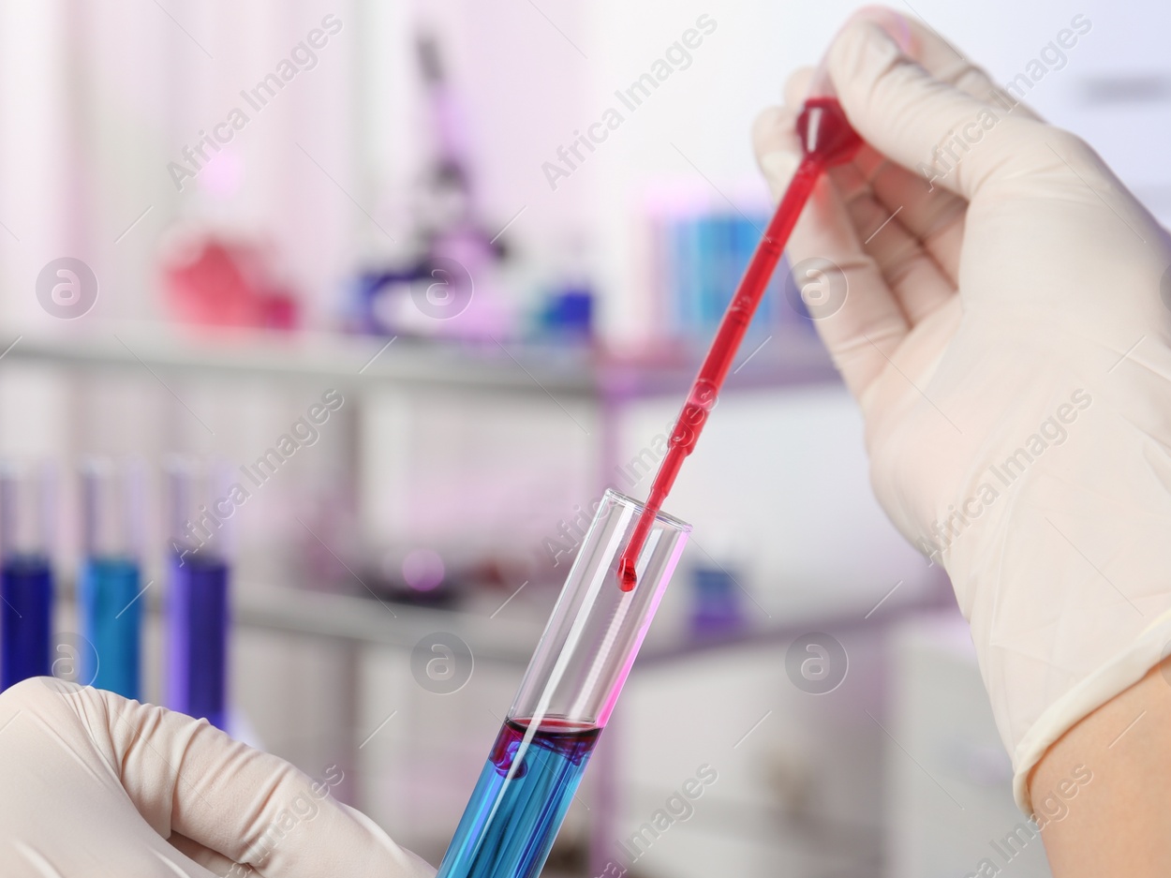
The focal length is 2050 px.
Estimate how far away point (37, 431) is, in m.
1.247
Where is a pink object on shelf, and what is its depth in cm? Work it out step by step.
Pixel: (227, 287)
Edge pixels: (162, 265), (297, 309)
Apparent span = √((297 - 162)² + (309 - 265)²) = 142 px
True span ≈ 8.2 cm
Depth = focal length · true span / apparent span = 2050 · 8.2 / 142 = 118.4 cm
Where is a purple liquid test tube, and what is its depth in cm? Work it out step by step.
Pixel: (195, 595)
Edge pixels: (192, 463), (201, 715)
Apparent span = √((201 - 192)² + (715 - 463)²) = 252 px
True span ≈ 8.8 cm
Depth = focal length · true span / apparent span = 2050 · 8.8 / 252 = 71.6 cm
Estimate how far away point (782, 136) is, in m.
0.645
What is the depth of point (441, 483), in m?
1.434
